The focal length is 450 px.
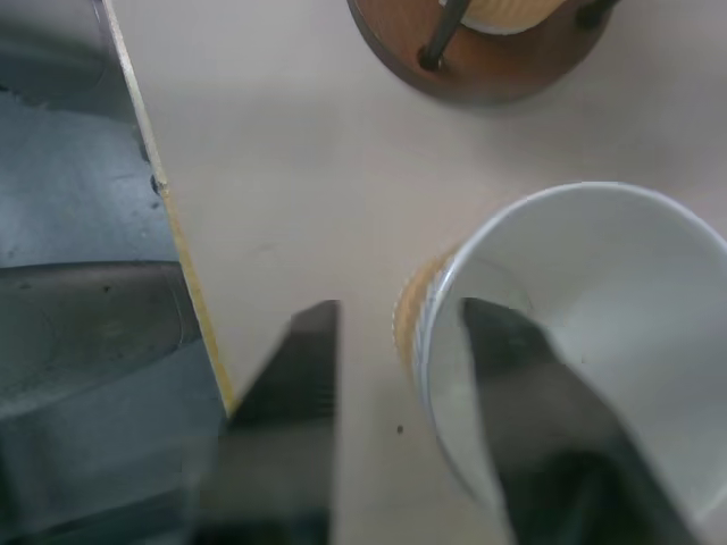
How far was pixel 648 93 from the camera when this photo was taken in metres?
0.18

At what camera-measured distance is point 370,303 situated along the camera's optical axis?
0.564ft

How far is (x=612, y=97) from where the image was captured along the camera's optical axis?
181 millimetres

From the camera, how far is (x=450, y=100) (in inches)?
6.84

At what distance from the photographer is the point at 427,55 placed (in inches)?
6.30

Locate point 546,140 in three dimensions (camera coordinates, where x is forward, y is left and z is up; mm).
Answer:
(179, -76, 53)

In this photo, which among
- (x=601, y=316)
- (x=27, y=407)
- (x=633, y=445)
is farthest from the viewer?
(x=27, y=407)

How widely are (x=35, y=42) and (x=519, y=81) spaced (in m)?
0.30

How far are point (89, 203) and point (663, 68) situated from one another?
99.8 cm

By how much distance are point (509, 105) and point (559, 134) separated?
0.02 meters

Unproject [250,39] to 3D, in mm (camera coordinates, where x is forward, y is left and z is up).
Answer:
(166, 40, 87)

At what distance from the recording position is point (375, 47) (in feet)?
0.55

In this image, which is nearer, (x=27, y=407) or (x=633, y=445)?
(x=633, y=445)

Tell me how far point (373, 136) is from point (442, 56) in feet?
0.12

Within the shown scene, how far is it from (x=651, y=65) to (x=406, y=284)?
13.6 centimetres

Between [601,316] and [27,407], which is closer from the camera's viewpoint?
[601,316]

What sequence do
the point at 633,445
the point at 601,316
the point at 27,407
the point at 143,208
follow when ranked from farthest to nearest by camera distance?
the point at 143,208
the point at 27,407
the point at 601,316
the point at 633,445

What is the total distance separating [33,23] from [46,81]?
0.133ft

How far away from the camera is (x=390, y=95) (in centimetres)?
17.2

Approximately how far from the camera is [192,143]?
0.16m

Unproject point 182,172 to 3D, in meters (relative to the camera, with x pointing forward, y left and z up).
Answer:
(0.164, 0.064, 0.037)

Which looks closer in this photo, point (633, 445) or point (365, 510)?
point (633, 445)

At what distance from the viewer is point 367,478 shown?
169 millimetres
